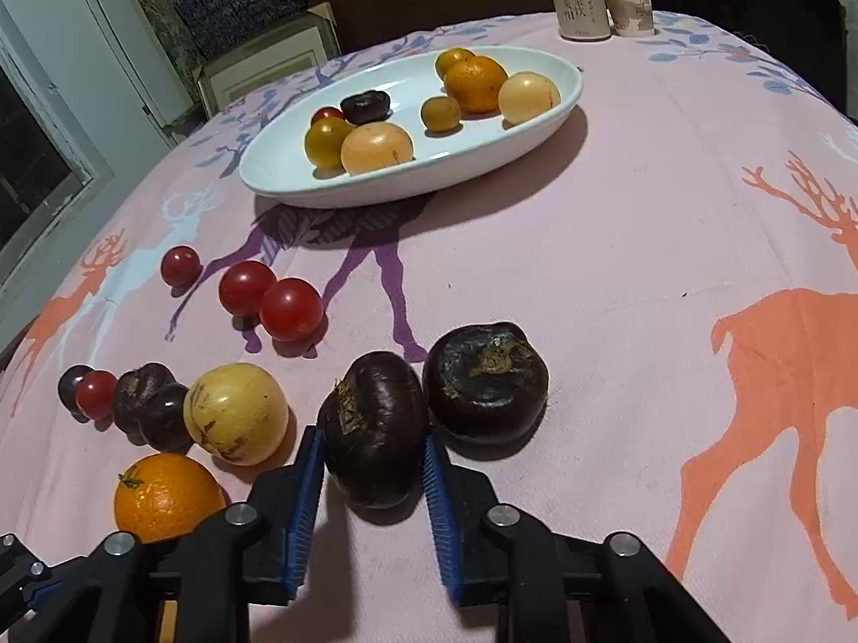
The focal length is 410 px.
Question: If we keep only the pixel columns to the left of the dark purple fruit seen at 136,387's center, is the red tomato seen at 291,309's center kept?
Answer: no

Question: Looking at a see-through print of this image from behind, is the red tomato seen at 291,309 to the left or right of the dark purple fruit seen at 136,387?
Answer: left

